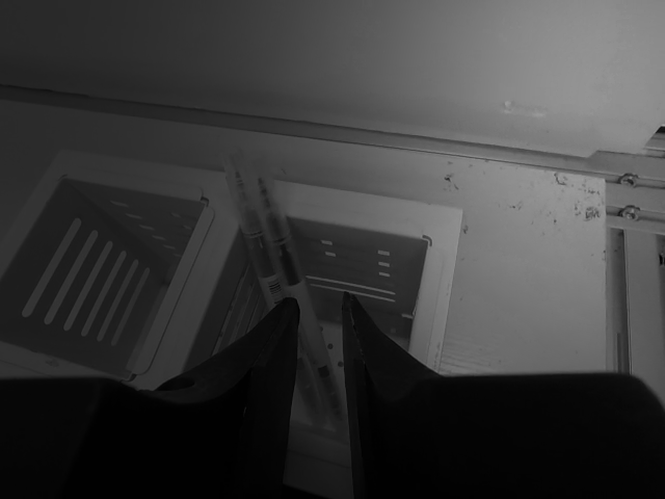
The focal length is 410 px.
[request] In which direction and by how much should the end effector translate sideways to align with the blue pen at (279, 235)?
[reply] From here, 0.016 m left.
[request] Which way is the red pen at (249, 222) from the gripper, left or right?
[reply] Left, that's it.
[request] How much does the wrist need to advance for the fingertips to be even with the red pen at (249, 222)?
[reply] Still 0.031 m.
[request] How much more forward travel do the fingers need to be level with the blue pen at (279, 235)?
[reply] 0.028 m in the pointing direction.
